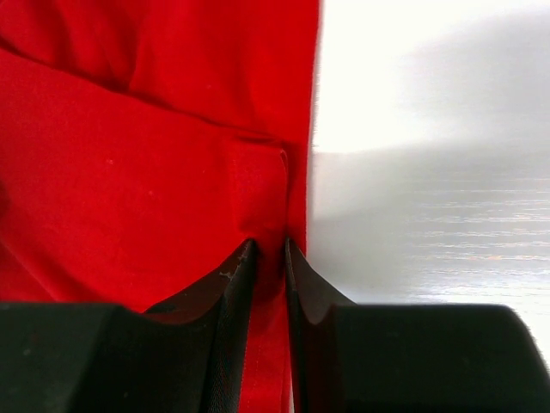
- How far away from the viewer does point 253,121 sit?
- 0.135 meters
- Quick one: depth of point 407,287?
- 0.144 meters
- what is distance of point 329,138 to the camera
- 0.138 meters
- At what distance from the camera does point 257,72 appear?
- 0.132 meters
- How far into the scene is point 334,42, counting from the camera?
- 0.130 meters
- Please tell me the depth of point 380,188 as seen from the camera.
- 0.138 meters
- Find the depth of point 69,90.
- 0.146 meters
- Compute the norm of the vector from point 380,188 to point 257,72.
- 0.067 meters
